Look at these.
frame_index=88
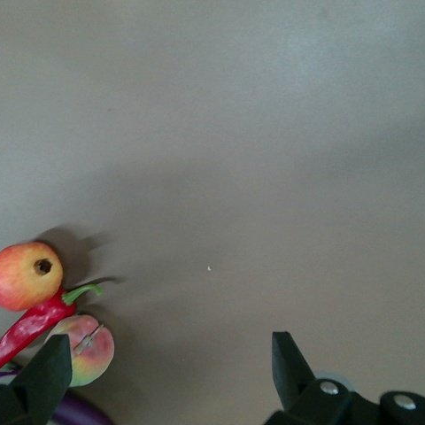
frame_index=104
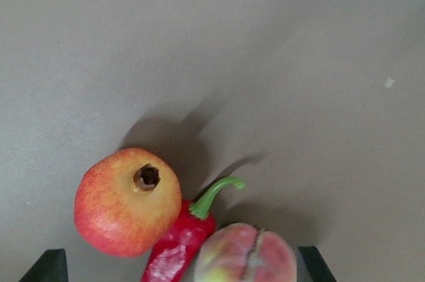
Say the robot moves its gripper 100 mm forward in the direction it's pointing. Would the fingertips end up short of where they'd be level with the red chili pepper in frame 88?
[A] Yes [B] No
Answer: [A]
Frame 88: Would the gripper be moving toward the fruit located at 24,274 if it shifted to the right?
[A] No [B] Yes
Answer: [A]
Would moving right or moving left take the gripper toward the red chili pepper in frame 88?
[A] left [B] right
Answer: [A]
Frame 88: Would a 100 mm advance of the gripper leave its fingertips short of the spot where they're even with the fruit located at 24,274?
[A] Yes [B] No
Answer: [A]
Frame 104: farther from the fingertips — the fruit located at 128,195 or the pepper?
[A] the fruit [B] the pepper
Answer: [B]
